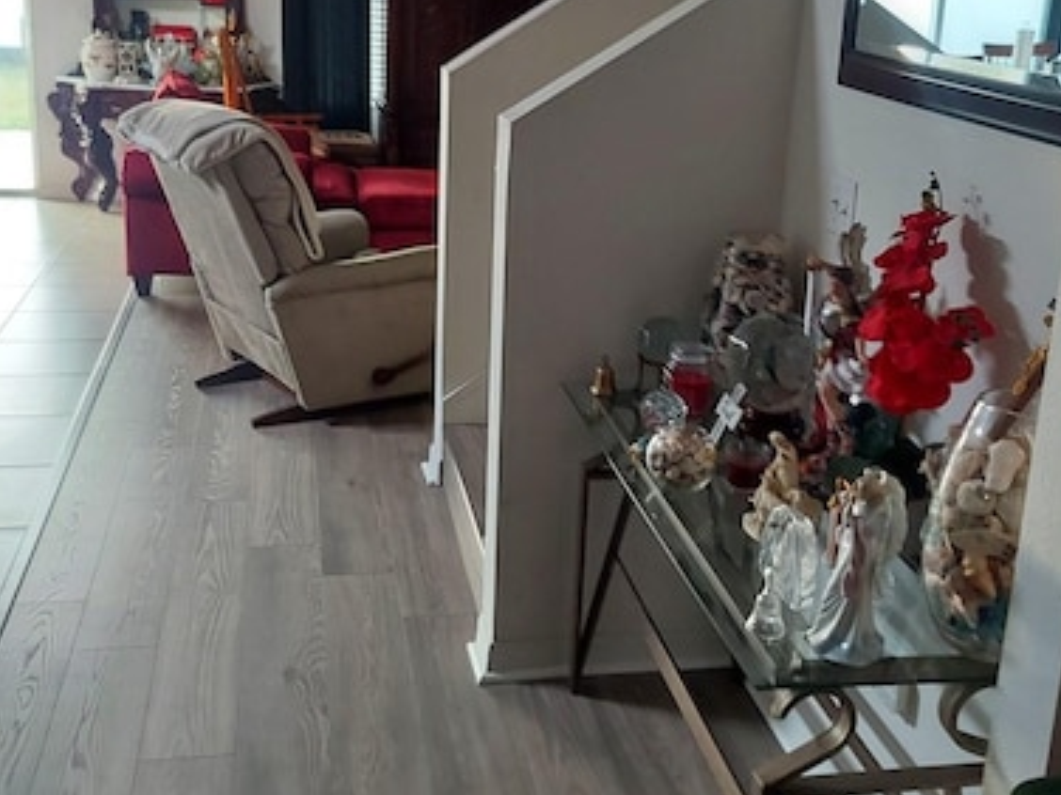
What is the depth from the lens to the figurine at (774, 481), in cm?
175.8
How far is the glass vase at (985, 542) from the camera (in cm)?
150.2
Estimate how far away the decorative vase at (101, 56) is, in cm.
642.2
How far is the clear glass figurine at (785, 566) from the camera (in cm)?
158.9
